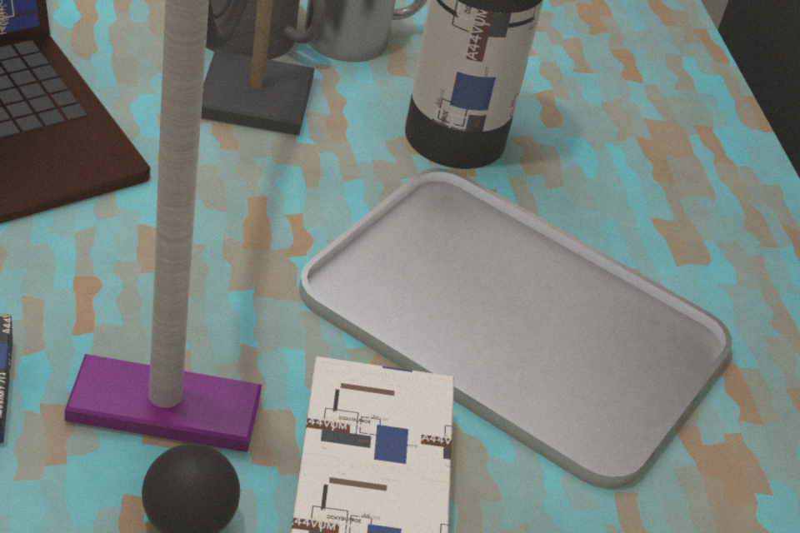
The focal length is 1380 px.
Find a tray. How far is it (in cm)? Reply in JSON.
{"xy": [520, 323], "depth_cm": 103.1}
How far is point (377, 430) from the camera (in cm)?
88.8
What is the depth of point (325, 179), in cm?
112.2
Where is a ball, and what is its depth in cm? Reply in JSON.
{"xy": [191, 490], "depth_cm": 81.3}
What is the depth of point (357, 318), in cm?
100.9
